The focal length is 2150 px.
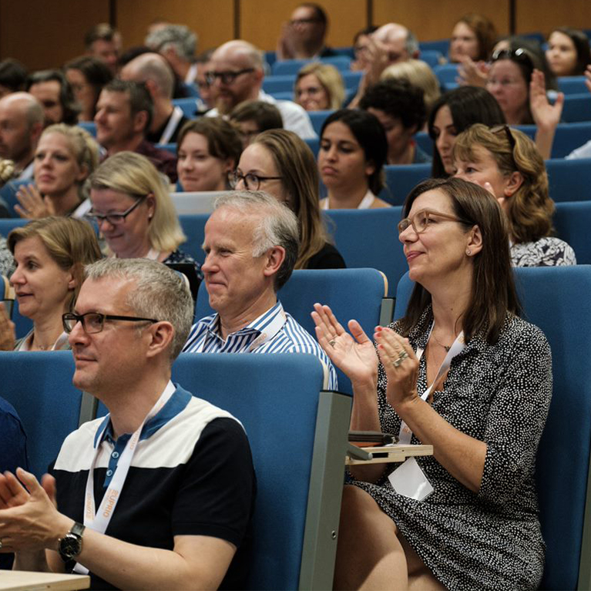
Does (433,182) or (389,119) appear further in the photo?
(389,119)

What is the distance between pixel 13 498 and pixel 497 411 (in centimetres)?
116

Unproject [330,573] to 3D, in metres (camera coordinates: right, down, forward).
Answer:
(0.05, 0.43, 3.37)

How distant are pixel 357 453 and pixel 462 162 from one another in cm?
240

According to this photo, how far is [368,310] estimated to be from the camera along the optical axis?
15.5ft

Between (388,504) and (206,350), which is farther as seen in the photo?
(206,350)

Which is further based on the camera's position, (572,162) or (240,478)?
(572,162)

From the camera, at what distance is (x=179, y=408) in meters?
3.42

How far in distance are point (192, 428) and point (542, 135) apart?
472 centimetres

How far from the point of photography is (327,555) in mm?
3359

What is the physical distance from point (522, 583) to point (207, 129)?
398 centimetres

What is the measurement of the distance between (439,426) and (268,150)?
221 cm

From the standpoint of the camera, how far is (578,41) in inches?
487

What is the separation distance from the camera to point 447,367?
4115mm

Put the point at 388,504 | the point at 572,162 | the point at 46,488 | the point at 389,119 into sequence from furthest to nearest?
the point at 389,119 → the point at 572,162 → the point at 388,504 → the point at 46,488

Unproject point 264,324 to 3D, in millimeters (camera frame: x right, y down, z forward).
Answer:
(-65, 60, 4529)

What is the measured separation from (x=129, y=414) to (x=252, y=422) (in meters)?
0.23

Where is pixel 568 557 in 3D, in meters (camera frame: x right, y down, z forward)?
(0.50, 0.48, 3.92)

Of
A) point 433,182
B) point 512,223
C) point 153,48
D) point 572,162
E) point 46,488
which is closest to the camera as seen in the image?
point 46,488

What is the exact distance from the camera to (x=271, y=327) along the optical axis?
4518mm

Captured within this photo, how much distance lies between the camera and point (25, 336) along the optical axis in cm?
586

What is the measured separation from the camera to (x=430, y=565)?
3.70 m

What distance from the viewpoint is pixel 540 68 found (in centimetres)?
897
